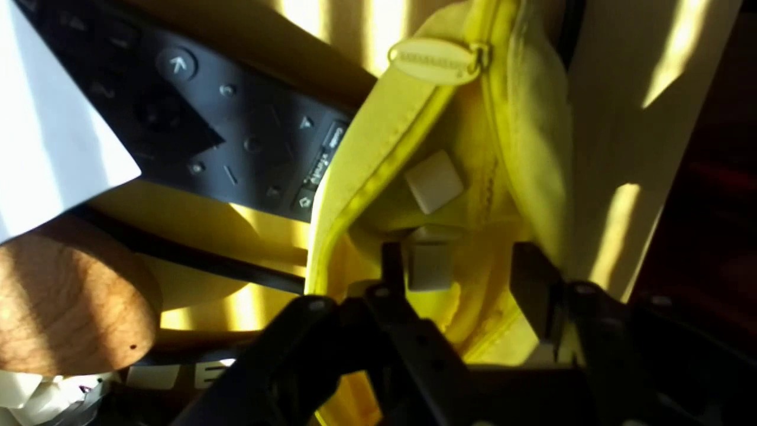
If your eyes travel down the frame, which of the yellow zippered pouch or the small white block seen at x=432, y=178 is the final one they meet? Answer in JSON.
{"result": "the small white block"}
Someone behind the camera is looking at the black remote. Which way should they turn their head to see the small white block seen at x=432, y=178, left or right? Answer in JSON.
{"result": "right"}
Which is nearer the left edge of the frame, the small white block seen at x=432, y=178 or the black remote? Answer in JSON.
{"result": "the black remote"}
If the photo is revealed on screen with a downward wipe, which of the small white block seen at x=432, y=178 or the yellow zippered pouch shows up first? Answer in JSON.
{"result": "the yellow zippered pouch"}
